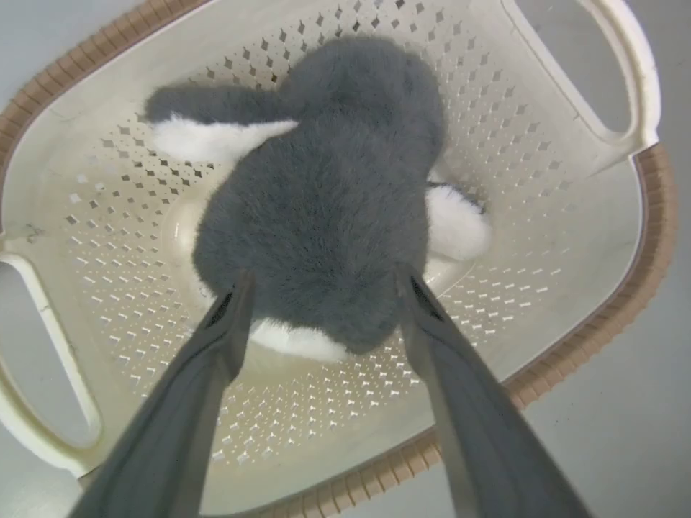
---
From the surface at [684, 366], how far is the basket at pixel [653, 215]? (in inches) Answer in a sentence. As the crow flies, the surface at [684, 366] to the basket at pixel [653, 215] is 9.3 inches.
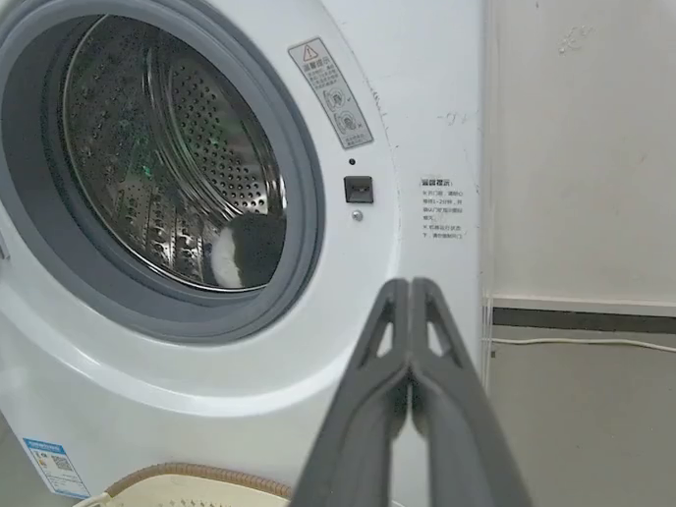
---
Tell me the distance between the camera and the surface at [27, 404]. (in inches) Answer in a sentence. Along the camera's viewing axis, the surface at [27, 404] is 24.8 inches out.
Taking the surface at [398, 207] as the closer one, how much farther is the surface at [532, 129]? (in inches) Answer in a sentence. The distance from the camera to the surface at [532, 129] exceeds that to the surface at [398, 207] by 17.1 inches.
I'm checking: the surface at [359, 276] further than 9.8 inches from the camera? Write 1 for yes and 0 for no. 1
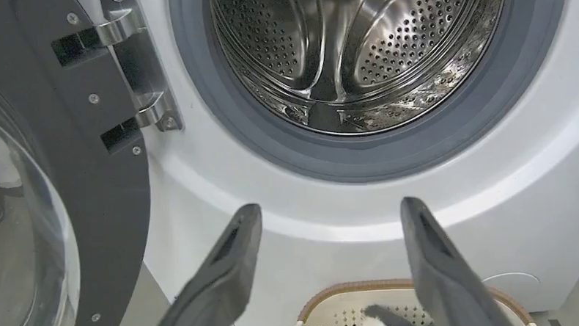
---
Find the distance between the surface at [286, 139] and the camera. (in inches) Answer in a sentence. Looking through the camera, the surface at [286, 139] is about 16.3 inches away.
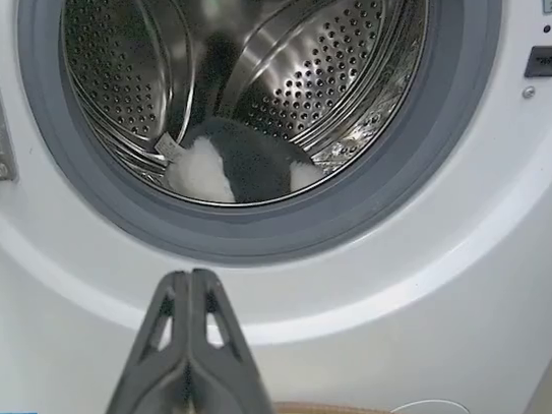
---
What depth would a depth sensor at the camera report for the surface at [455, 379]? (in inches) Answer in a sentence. The distance between the lens and the surface at [455, 379] is 20.6 inches.
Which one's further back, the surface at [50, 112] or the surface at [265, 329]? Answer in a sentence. Of the surface at [50, 112] and the surface at [265, 329], the one farther from the camera is the surface at [265, 329].
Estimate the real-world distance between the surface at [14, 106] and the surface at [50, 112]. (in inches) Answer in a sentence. As the crow flies, the surface at [14, 106] to the surface at [50, 112] is 1.1 inches.
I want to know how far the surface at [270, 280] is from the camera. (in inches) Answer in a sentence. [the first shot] The estimated depth of the surface at [270, 280] from the camera is 7.0 inches.
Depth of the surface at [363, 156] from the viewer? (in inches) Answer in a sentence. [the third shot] Seen from the camera, the surface at [363, 156] lies at a depth of 16.4 inches.
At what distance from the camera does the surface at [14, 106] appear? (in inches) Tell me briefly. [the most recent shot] The surface at [14, 106] sits 13.7 inches from the camera.
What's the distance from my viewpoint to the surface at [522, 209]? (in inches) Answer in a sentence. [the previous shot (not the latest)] The estimated depth of the surface at [522, 209] from the camera is 15.3 inches.
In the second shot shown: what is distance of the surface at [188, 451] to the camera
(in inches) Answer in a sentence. Measured from the camera, the surface at [188, 451] is 22.5 inches away.
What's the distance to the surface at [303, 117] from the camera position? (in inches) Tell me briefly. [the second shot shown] The depth at the surface at [303, 117] is 14.6 inches.
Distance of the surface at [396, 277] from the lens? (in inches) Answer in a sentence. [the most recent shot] The surface at [396, 277] lies at roughly 18.5 inches from the camera.
